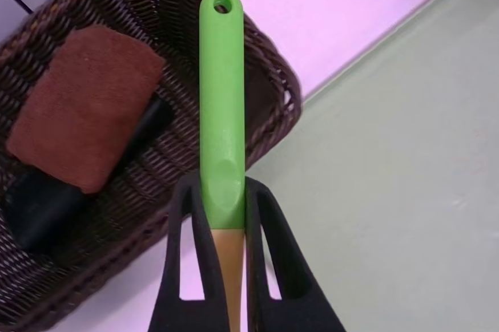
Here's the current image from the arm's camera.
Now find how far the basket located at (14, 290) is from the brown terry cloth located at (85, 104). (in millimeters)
Around 167 mm, point to point.
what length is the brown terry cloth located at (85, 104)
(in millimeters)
Looks like 118 mm.
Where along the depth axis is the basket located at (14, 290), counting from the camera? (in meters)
I'd say 0.308 m.
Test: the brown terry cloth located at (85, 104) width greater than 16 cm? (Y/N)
N.
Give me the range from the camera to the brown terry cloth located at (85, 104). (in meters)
Roughly 0.272 m.
